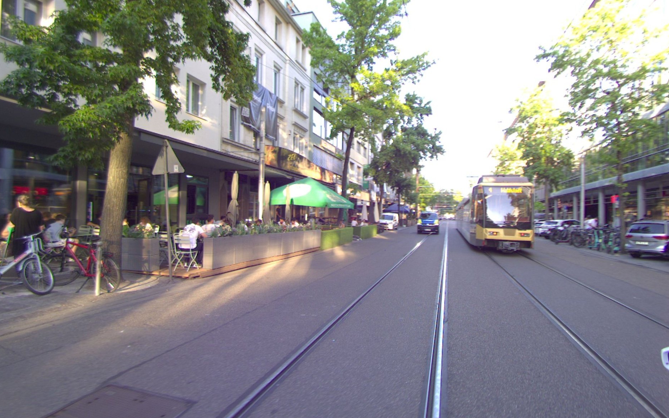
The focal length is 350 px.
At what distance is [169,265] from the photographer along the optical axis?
8291mm

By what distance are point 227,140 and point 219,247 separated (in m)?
10.5

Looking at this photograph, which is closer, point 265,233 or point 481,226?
point 265,233

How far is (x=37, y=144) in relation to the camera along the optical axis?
32.6ft

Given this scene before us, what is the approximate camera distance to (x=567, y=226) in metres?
23.3

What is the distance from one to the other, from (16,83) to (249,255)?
6.27 m

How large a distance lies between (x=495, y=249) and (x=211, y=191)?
43.6 feet

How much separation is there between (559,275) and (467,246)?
7409 mm

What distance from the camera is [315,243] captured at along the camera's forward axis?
1567 cm

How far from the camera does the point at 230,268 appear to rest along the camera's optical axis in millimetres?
9509

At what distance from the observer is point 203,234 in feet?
28.9

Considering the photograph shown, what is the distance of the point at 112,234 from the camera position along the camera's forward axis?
7227 mm

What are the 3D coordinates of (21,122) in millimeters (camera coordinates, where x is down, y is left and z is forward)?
(-2203, 8298, 9404)

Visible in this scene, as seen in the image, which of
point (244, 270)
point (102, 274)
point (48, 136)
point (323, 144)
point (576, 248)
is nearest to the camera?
point (102, 274)

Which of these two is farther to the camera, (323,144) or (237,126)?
(323,144)

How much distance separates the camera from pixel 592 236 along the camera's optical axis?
19.4 m

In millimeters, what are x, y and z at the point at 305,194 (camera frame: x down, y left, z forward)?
(-677, 1392, 16935)

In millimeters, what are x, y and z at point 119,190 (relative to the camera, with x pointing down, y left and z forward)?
(-381, 4470, 7360)

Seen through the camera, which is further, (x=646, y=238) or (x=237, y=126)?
(x=237, y=126)

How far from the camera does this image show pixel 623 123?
1815cm

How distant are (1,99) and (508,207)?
2040 centimetres

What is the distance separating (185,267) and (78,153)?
10.3 feet

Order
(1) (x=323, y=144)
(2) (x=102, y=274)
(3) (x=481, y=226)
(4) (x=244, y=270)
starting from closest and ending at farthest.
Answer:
(2) (x=102, y=274) → (4) (x=244, y=270) → (3) (x=481, y=226) → (1) (x=323, y=144)
